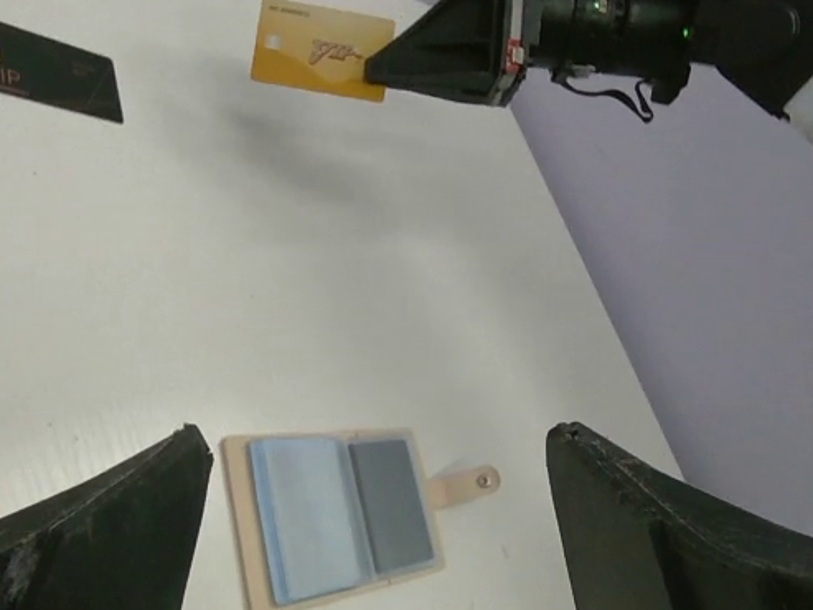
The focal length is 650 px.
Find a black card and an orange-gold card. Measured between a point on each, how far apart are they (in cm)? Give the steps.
Black card: pixel (17, 63), depth ≈ 38.2 cm
Orange-gold card: pixel (310, 46), depth ≈ 40.8 cm
Offset in the image plane ≈ 17.4 cm
Depth offset = 40.8 - 38.2 = 2.6 cm
Distance = √(offset in the image plane² + depth offset²) = √(17.4² + 2.6²) = 17.6 cm
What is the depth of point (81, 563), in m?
0.090
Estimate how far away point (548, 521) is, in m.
0.567
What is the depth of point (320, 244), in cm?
50.6
